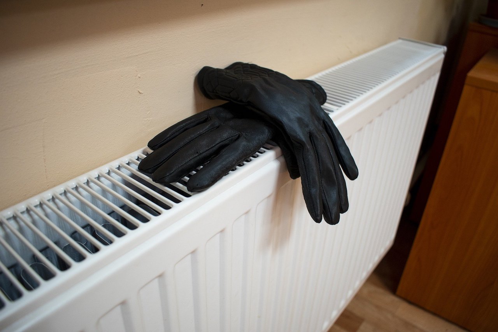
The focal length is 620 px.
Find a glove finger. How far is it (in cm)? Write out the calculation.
Position in the image: (195, 154)
Edge pixels: (154, 180), (234, 130)
Apparent size = √((234 - 154)² + (180 - 130)²) = 94 px
Actual size ≈ 9.9 cm
Distance = focal length · actual size / apparent size = 620 · 9.9 / 94 = 65.3 cm
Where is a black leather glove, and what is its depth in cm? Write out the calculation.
Position in the image: (214, 144)
Edge pixels: (138, 168), (323, 102)
Apparent size = √((323 - 138)² + (168 - 102)²) = 196 px
Actual size ≈ 21.2 cm
Distance = focal length · actual size / apparent size = 620 · 21.2 / 196 = 67.1 cm
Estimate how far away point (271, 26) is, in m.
0.86
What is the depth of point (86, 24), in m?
0.63
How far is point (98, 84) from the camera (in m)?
0.66
